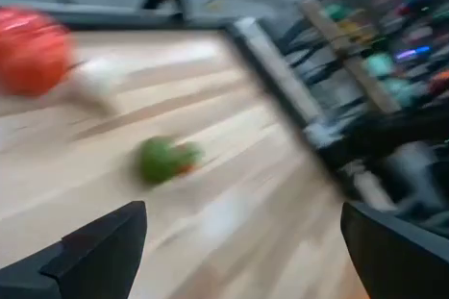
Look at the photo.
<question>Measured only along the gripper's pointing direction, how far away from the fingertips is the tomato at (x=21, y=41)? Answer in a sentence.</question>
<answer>The forward distance from the fingertips along the approach axis to the tomato at (x=21, y=41) is 19.1 centimetres.</answer>
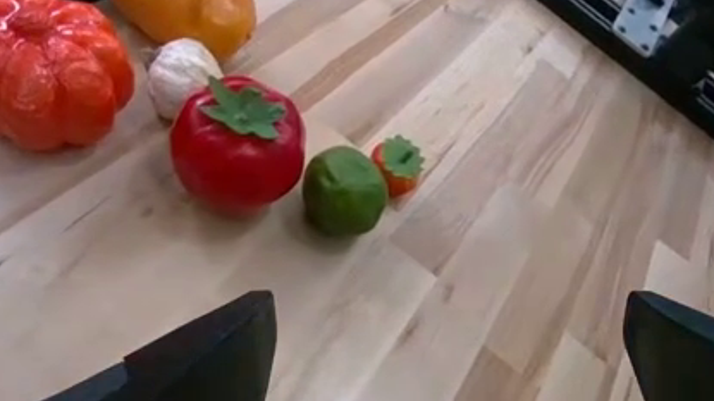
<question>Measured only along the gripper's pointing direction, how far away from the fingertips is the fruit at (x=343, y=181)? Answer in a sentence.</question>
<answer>The forward distance from the fingertips along the approach axis to the fruit at (x=343, y=181) is 19.1 centimetres.</answer>
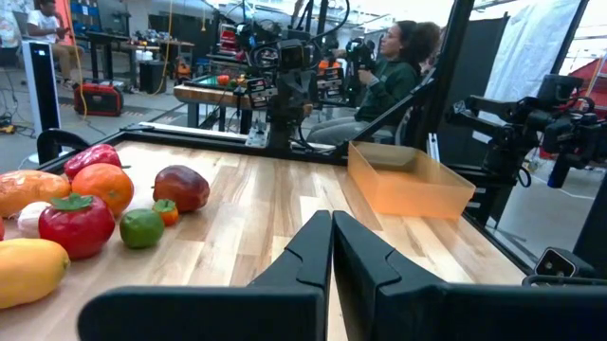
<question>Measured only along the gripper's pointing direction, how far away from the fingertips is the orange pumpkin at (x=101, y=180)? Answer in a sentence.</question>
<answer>The forward distance from the fingertips along the approach axis to the orange pumpkin at (x=101, y=180) is 26.3 centimetres.</answer>
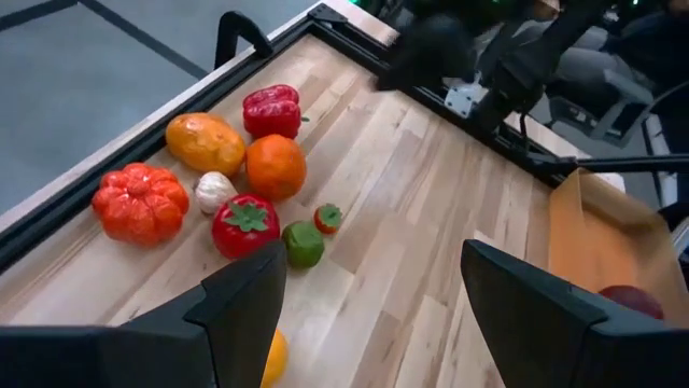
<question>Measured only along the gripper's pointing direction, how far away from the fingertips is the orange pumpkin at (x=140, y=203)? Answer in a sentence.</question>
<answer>The forward distance from the fingertips along the approach axis to the orange pumpkin at (x=140, y=203) is 19.6 centimetres.</answer>
